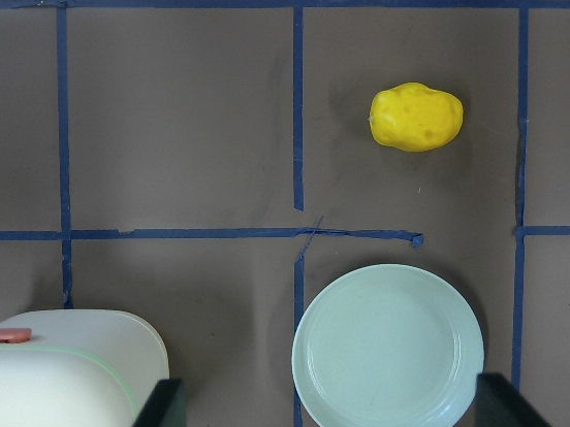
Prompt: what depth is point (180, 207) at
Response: Around 0.502 metres.

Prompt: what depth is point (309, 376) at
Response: Around 0.499 metres.

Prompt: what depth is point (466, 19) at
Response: Around 0.489 metres.

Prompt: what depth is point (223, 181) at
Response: Around 0.500 metres.

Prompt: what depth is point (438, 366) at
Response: Around 0.502 metres.

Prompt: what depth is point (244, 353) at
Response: Around 0.513 metres.

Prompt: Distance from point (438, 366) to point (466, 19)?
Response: It's about 0.365 metres.

